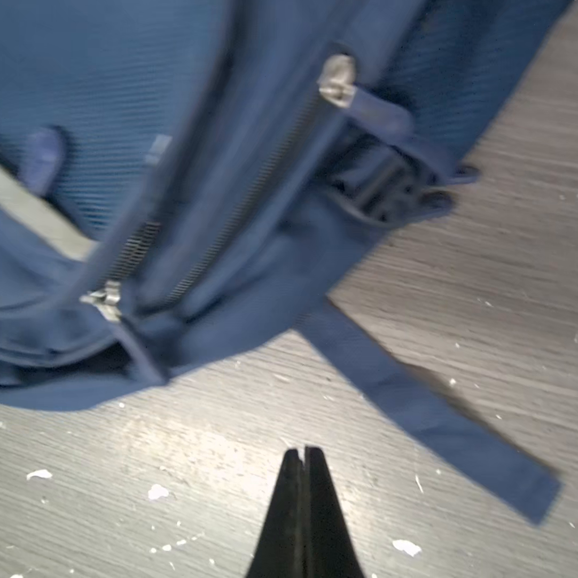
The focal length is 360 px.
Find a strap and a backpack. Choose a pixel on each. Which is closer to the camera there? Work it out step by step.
Strap: at (489, 461), depth: about 17.4 cm
Backpack: at (129, 133), depth: about 12.1 cm
Comparison: 12.1 < 17.4
Answer: backpack
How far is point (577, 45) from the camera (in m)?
0.178
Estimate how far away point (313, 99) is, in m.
0.123
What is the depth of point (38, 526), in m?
0.213
